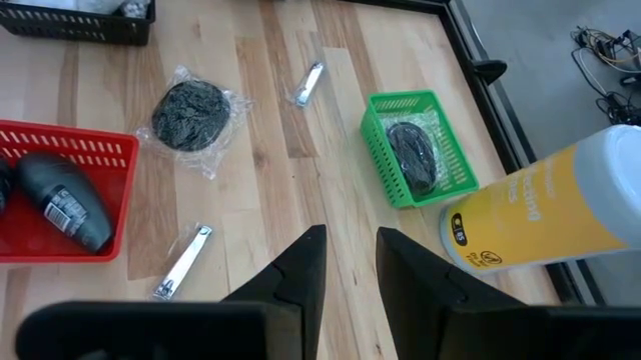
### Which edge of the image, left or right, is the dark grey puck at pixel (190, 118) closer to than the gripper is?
left

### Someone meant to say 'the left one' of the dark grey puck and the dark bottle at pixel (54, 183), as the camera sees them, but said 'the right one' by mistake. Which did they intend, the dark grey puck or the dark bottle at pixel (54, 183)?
the dark bottle

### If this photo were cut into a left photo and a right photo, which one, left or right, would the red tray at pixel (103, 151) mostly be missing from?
right

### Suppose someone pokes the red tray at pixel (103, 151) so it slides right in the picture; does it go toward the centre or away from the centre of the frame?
toward the centre

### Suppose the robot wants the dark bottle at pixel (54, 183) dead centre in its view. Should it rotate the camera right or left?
left

